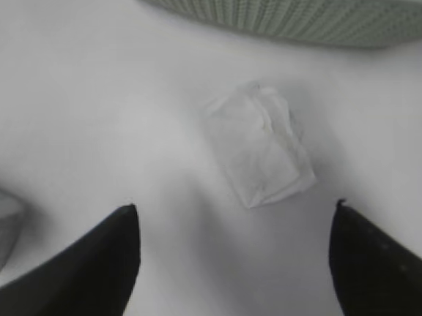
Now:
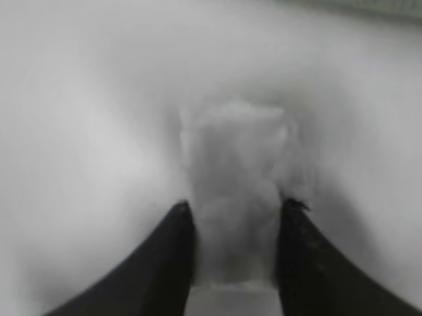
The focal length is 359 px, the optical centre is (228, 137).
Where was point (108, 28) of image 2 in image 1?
[185, 70]
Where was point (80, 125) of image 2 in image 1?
[171, 124]
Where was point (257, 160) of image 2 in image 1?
[270, 135]
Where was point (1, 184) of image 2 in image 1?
[130, 158]
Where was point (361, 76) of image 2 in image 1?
[329, 88]
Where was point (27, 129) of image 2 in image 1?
[144, 127]
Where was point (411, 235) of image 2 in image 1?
[368, 181]
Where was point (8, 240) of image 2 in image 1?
[134, 189]
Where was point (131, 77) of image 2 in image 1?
[198, 96]
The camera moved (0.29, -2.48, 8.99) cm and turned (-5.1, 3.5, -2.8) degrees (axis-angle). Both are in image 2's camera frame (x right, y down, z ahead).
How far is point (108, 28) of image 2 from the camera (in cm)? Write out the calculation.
Match in image 1: (185, 70)
Lens distortion: small
Corrected for the turn = (185, 70) rotated by (5.1, -3.5, 2.8) degrees = (166, 33)
Disparity in x = 166 − 108 = 58 px
Pixels from centre = 166 − 228 = -62 px
Depth = (focal length × move right − pixels from centre × move ahead) / disparity = (359 × 0.29 − (-62) × 8.99) / 58 = (104.11 − (-557.38)) / 58 = 661.49 / 58 = 11.4 cm
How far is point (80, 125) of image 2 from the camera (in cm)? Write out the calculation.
Match in image 1: (171, 124)
Lens distortion: small
Corrected for the turn = (171, 124) rotated by (5.1, -3.5, 2.8) degrees = (149, 88)
Disparity in x = 149 − 80 = 69 px
Pixels from centre = 149 − 228 = -79 px
Depth = (focal length × move right − pixels from centre × move ahead) / disparity = (359 × 0.29 − (-79) × 8.99) / 69 = (104.11 − (-710.21)) / 69 = 814.32 / 69 = 11.8 cm
